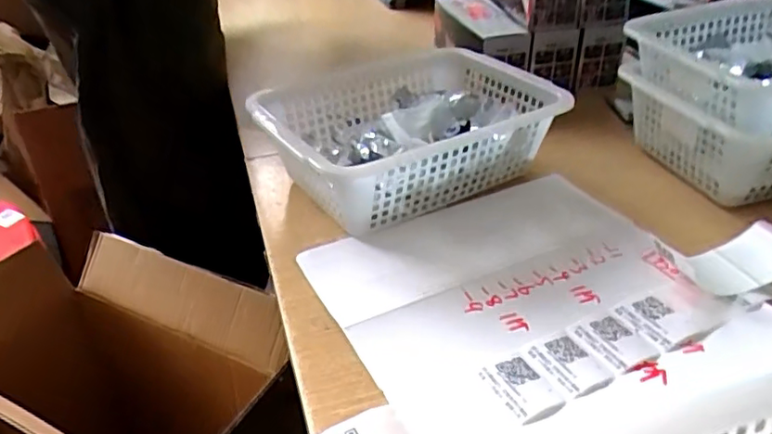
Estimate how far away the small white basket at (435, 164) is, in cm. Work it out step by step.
Edge pixels: (285, 169), (574, 97)
Physical span ≈ 30.5 cm
Span in the image = √((574 − 285)² + (169 − 97)²) = 298 px
Focal length ≈ 600 px
Distance = focal length × physical span ÷ span in the image = 600 × 30.5 ÷ 298 = 61.4 cm
